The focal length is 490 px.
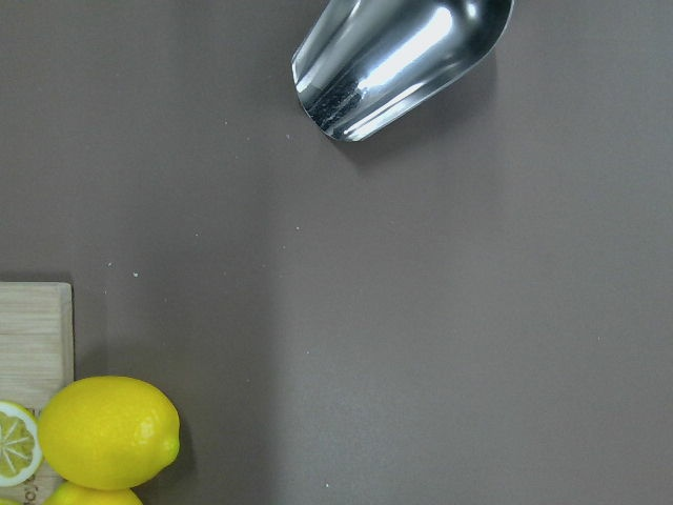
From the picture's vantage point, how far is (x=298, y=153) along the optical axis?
0.339m

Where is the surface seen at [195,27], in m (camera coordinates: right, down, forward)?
(-0.099, -0.156, 0.339)

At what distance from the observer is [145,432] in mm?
295

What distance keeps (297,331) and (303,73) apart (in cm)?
17.6

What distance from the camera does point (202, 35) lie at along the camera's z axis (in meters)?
0.339

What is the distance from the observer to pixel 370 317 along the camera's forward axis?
34.1 centimetres

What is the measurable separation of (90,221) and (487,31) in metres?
0.294

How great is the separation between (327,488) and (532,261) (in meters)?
0.215

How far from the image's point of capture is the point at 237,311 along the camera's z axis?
13.54 inches

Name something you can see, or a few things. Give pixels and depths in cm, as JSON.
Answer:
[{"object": "metal scoop", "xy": [400, 58], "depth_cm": 30.9}]

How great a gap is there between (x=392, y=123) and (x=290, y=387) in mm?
198

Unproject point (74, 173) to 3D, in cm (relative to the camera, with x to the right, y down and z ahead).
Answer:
(-18.7, -5.5, 34.5)

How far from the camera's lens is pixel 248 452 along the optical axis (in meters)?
0.347

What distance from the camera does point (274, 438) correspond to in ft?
1.135

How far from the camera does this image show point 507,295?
0.337 metres
